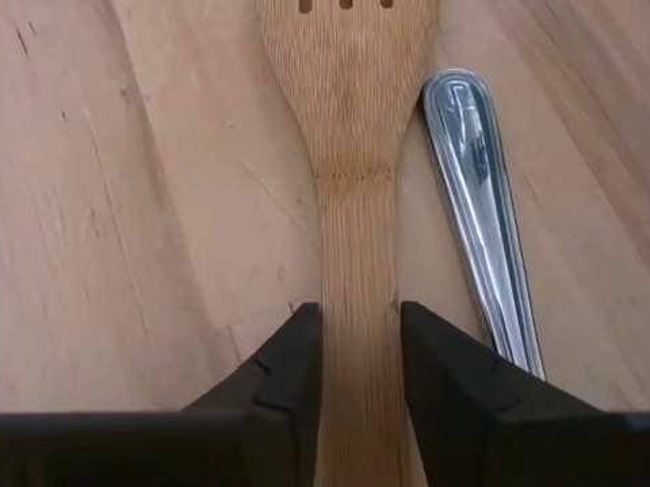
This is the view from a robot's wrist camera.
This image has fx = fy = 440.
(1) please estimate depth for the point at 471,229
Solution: That's 0.096 meters.
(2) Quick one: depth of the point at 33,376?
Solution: It's about 0.087 meters away.
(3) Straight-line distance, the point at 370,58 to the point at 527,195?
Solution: Just about 0.051 meters.
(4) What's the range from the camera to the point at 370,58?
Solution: It's about 0.110 meters away.
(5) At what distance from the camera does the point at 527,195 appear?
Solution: Estimated at 0.102 meters.
